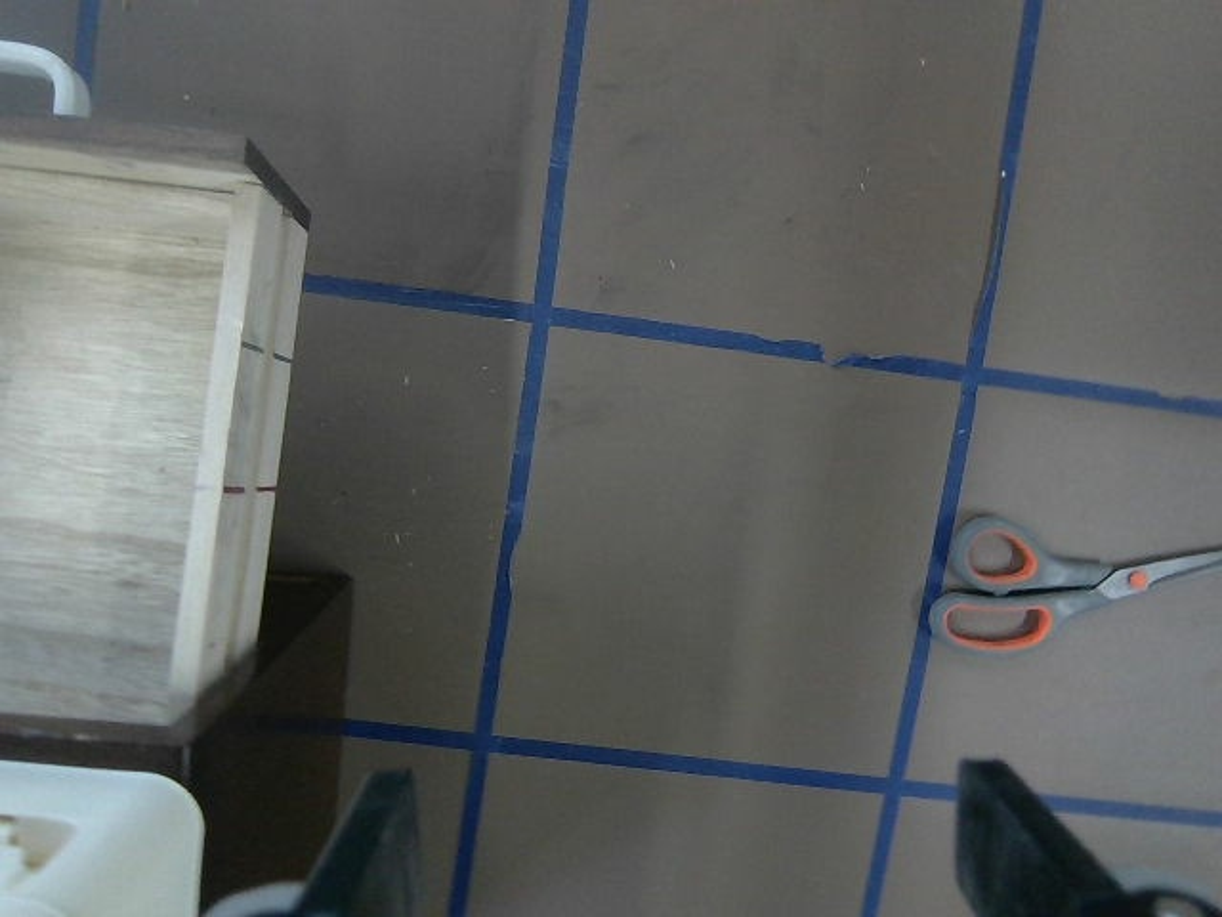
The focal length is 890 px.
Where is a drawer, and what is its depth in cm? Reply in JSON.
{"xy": [117, 421], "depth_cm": 35.1}
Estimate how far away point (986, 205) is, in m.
0.473
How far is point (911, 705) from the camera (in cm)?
50.4
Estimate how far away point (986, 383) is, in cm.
48.5
